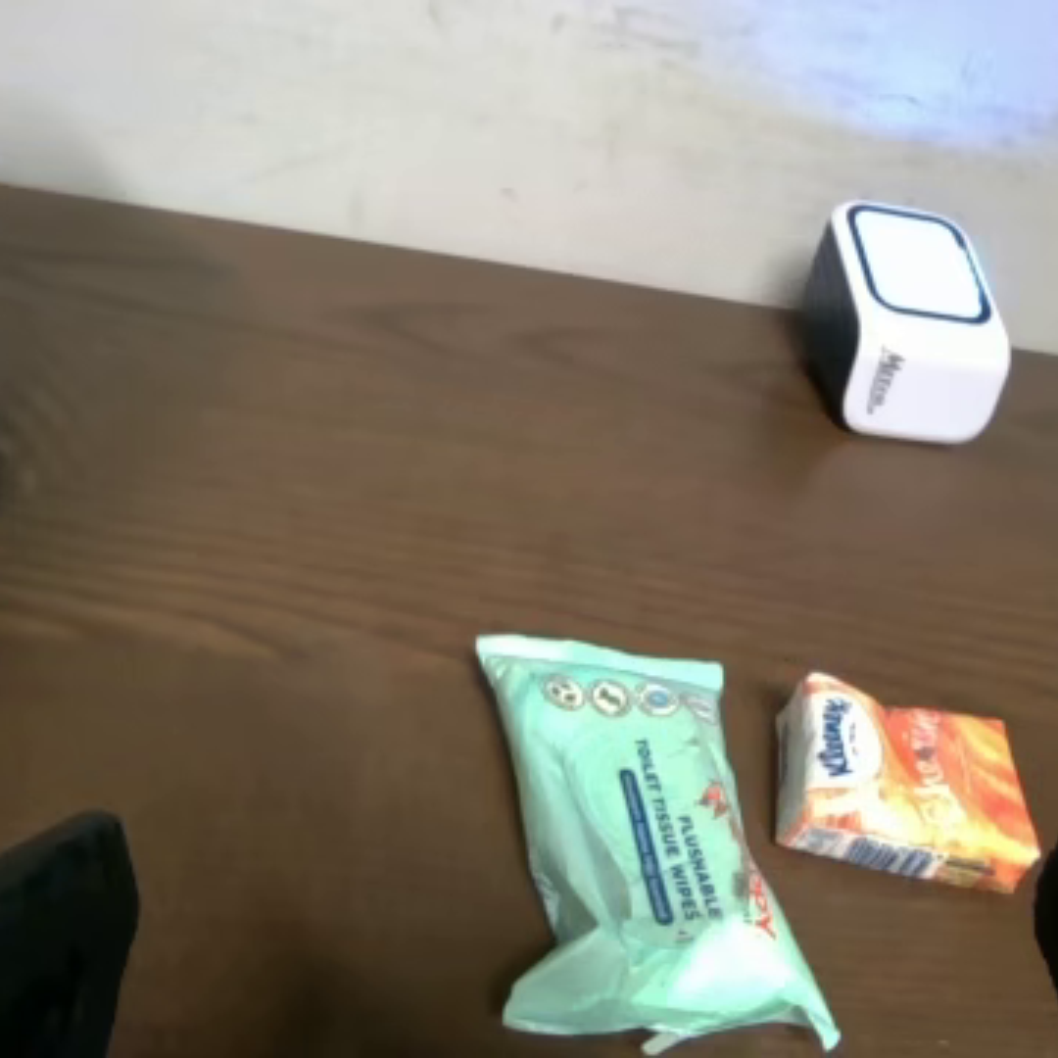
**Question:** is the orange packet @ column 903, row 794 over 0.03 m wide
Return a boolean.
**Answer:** True

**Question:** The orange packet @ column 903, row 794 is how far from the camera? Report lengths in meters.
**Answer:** 0.287 m.

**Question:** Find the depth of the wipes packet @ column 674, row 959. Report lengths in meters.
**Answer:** 0.232 m.

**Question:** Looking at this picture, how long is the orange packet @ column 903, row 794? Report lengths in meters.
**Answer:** 0.076 m.

